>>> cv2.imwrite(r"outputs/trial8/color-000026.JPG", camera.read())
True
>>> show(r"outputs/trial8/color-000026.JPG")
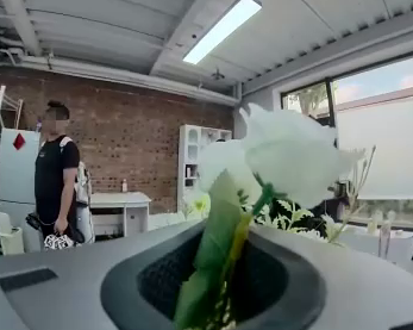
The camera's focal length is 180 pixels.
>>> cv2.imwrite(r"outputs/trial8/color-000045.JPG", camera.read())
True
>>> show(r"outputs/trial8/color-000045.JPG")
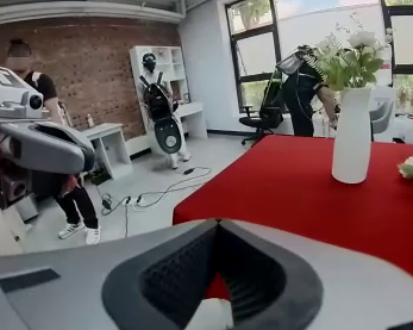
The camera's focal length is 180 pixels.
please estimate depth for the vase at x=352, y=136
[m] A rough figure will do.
0.3
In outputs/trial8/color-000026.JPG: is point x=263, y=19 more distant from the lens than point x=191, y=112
No
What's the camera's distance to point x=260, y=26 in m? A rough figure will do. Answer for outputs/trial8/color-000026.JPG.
1.7
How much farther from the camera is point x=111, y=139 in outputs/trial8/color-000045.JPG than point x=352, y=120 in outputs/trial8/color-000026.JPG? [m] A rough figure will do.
0.7
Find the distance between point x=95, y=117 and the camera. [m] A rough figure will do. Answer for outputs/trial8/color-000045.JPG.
2.7
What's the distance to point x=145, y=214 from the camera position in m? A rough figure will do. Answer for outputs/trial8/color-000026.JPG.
2.7
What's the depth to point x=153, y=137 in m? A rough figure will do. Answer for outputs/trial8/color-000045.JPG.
3.3
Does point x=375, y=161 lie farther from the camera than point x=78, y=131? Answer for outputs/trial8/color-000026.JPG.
No
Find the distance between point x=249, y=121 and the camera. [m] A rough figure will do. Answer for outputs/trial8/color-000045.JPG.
2.6
